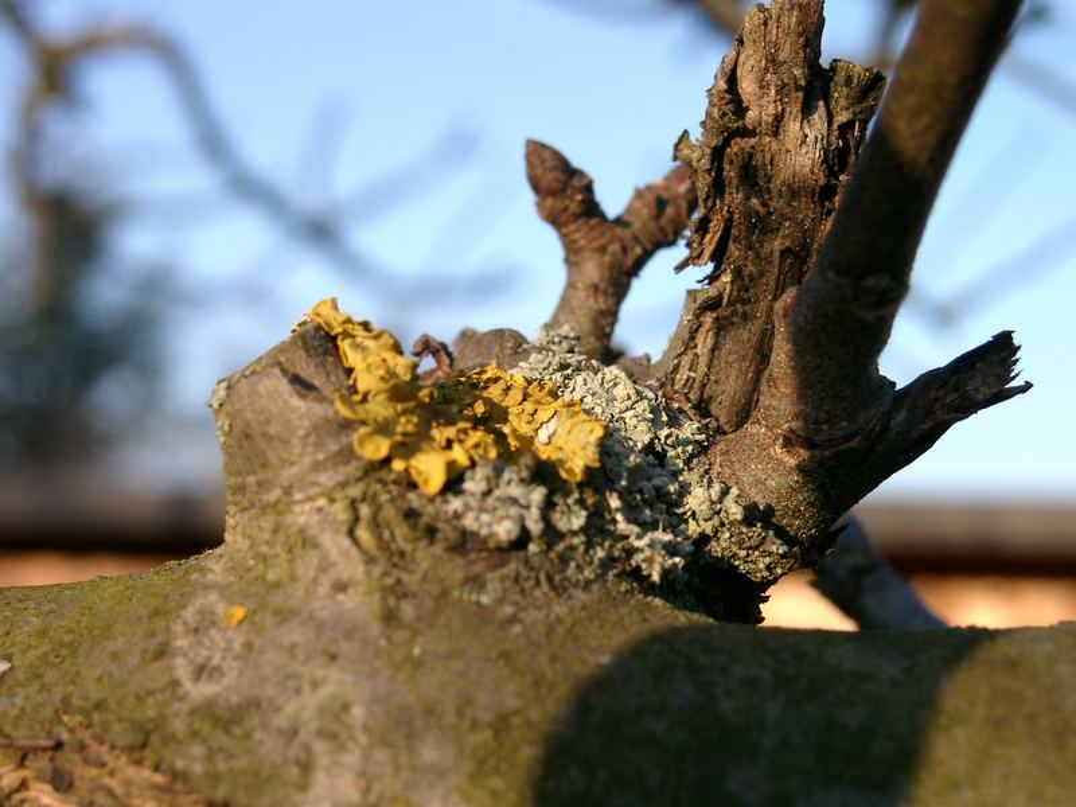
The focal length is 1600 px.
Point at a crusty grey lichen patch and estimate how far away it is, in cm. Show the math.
Position in the image: (626, 490)
Edge pixels: (472, 468), (795, 560)
Size in pixels = √((795 − 472)² + (560 − 468)²) = 336 px
Physical size ≈ 2.9 cm
Distance from the camera = focal length × physical size ÷ size in pixels = 1600 × 2.9 ÷ 336 = 13.8 cm
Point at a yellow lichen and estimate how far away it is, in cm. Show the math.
Position in the image: (451, 412)
Edge pixels: (308, 315), (596, 457)
Size in pixels = √((596 − 308)² + (457 − 315)²) = 321 px
Physical size ≈ 2.6 cm
Distance from the camera = focal length × physical size ÷ size in pixels = 1600 × 2.6 ÷ 321 = 13.0 cm
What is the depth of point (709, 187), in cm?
14.6
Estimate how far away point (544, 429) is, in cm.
13.5
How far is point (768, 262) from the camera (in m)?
0.15
